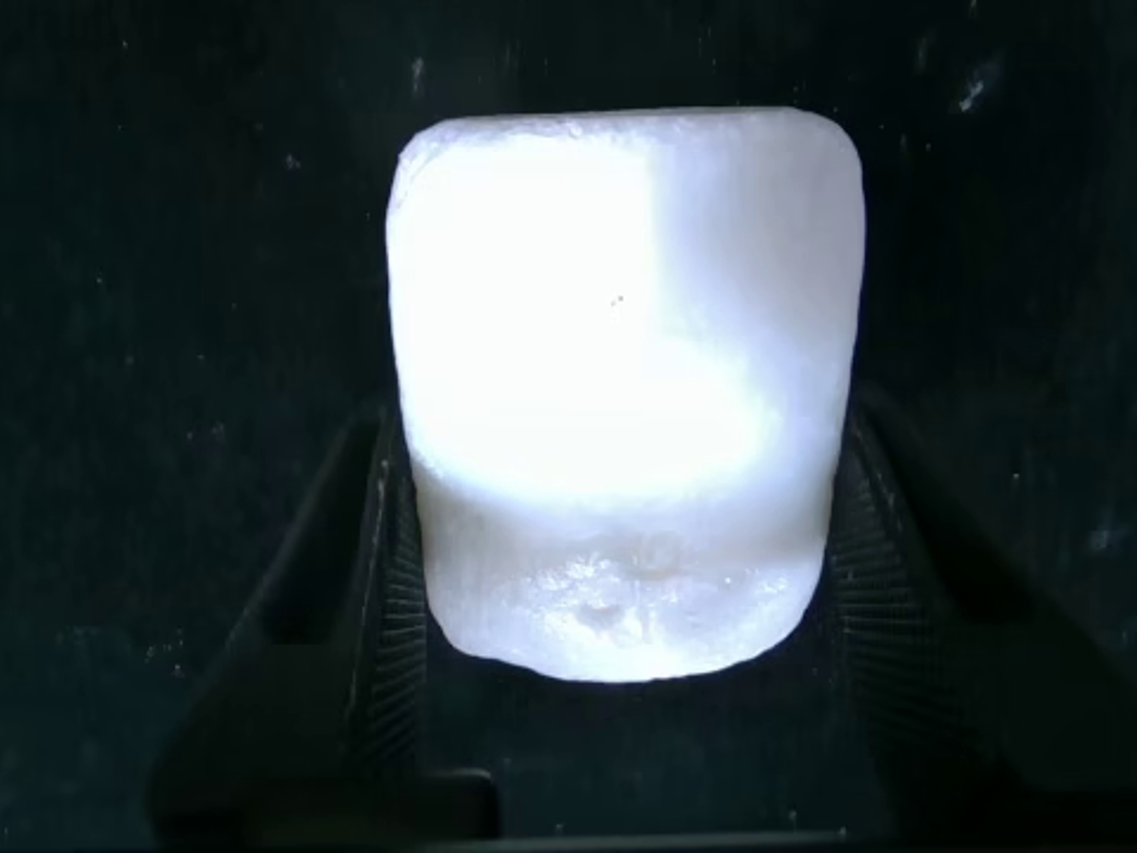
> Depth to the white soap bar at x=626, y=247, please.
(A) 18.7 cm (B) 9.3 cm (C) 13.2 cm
(B) 9.3 cm
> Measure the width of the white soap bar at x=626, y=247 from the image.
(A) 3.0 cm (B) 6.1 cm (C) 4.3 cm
(B) 6.1 cm
